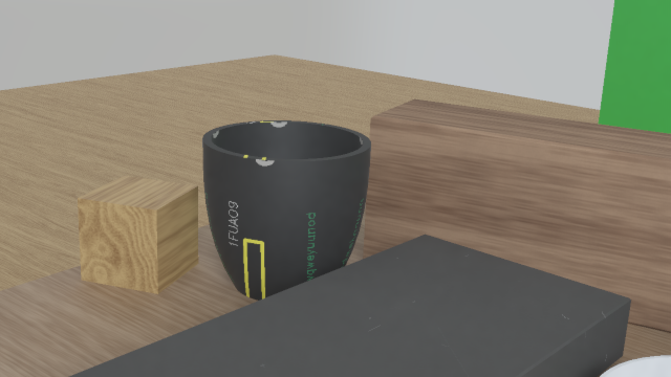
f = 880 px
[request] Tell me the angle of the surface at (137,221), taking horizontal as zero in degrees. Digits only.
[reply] 90
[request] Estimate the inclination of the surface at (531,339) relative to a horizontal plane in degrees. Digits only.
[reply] 0
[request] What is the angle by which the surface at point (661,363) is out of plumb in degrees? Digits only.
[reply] 4
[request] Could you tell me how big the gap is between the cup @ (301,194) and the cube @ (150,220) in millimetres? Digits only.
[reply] 12
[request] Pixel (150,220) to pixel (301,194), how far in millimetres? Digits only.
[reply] 78
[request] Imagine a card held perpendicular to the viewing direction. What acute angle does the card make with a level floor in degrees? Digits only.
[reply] 73
